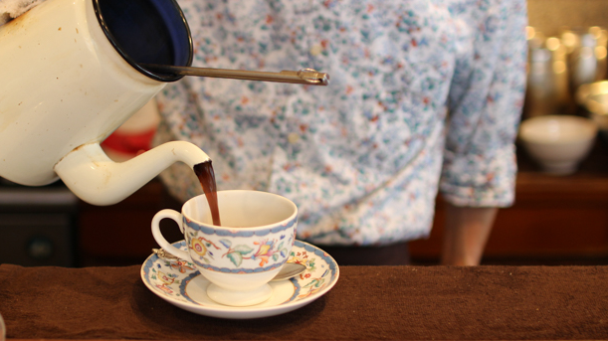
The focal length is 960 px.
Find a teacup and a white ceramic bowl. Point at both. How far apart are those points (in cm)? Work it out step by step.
Teacup: at (235, 243), depth ≈ 69.0 cm
White ceramic bowl: at (558, 141), depth ≈ 155.4 cm
Difference across the image ≈ 53.3 cm
Depth difference = 155.4 - 69.0 = 86.4 cm
Total distance = √(difference across the image² + depth difference²) = √(53.3² + 86.4²) = 101.5 cm
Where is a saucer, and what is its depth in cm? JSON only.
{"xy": [281, 300], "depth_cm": 72.3}
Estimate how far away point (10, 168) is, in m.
0.722
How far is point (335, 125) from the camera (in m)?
0.967
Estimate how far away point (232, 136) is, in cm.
98.7
